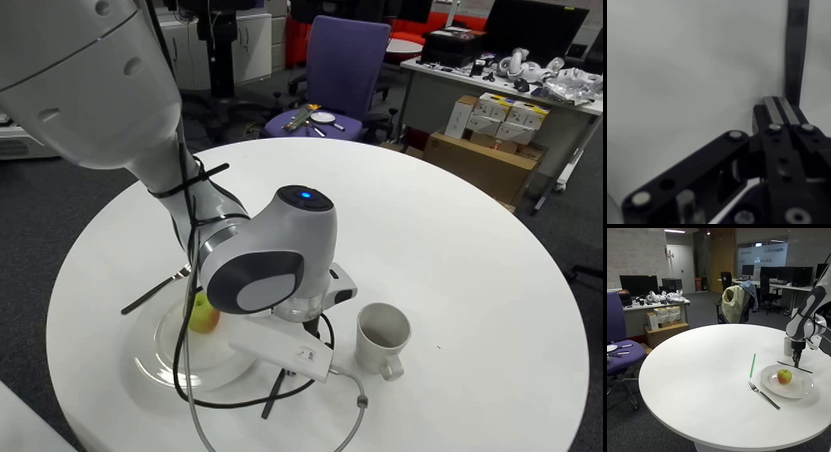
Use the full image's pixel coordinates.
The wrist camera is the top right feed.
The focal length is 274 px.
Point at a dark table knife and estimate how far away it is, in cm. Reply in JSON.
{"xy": [798, 17], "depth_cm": 15.5}
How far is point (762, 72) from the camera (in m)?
0.163
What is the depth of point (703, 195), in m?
0.098
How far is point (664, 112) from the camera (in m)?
0.171
